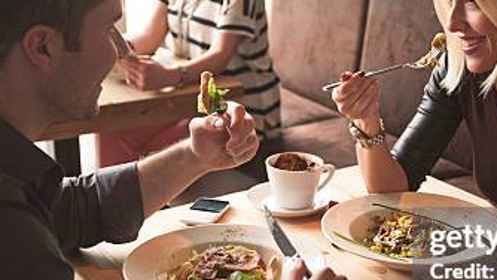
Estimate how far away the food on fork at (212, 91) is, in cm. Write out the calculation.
Edge pixels: (208, 71), (208, 115)
Actual span ≈ 8.4 cm
Apparent span = 115 - 71 = 44 px
Focal length ≈ 980 px
Distance = focal length * actual span / apparent span = 980 * 8.4 / 44 = 187.1 cm
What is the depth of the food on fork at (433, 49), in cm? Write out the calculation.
Edge pixels: (443, 32), (417, 68)
Actual span ≈ 9.5 cm
Apparent span = sqrt((443 - 417)^2 + (68 - 32)^2) = 44 px
Distance = focal length * actual span / apparent span = 980 * 9.5 / 44 = 211.6 cm
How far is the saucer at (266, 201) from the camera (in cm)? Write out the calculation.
Edge pixels: (246, 197), (330, 200)
Actual span ≈ 15.7 cm
Apparent span = sqrt((330 - 246)^2 + (200 - 197)^2) = 84 px
Distance = focal length * actual span / apparent span = 980 * 15.7 / 84 = 183.2 cm
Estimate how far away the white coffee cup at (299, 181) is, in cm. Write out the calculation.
Edge pixels: (266, 172), (333, 172)
Actual span ≈ 12.0 cm
Apparent span = 333 - 266 = 67 px
Distance = focal length * actual span / apparent span = 980 * 12.0 / 67 = 175.5 cm
